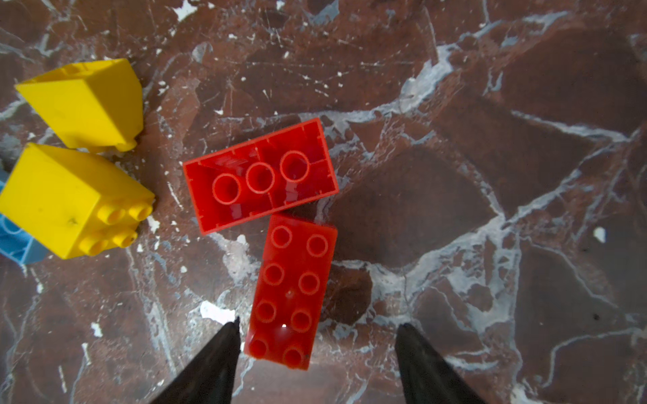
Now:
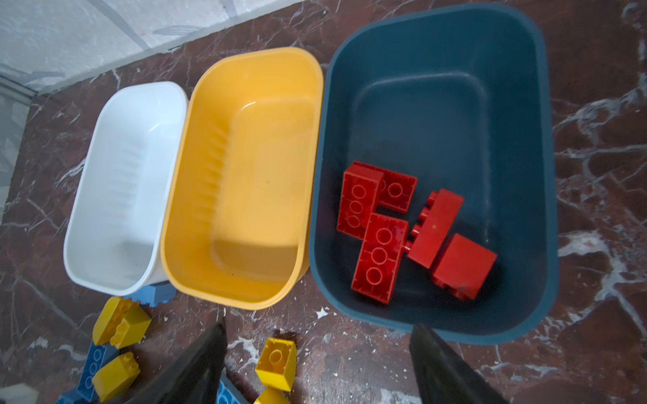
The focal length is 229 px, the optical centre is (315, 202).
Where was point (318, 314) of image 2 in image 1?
[179, 13]
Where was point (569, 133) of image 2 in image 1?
out of view
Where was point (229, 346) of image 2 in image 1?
[2, 117]
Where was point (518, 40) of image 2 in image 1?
out of view
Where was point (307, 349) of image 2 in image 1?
[163, 83]
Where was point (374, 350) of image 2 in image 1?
[287, 54]
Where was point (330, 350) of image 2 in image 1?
[206, 73]
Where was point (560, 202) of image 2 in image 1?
out of view
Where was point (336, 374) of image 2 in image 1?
[220, 110]
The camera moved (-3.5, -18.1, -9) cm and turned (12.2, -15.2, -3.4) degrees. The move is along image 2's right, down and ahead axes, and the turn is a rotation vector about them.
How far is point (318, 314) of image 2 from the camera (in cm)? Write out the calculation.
In image 1: (179, 13)
Lens distortion: small, but non-square pixels can throw off triangulation
Depth: about 24.5 cm
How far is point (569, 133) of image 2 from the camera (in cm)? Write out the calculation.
In image 1: out of view, so can't triangulate
Depth: about 20.5 cm
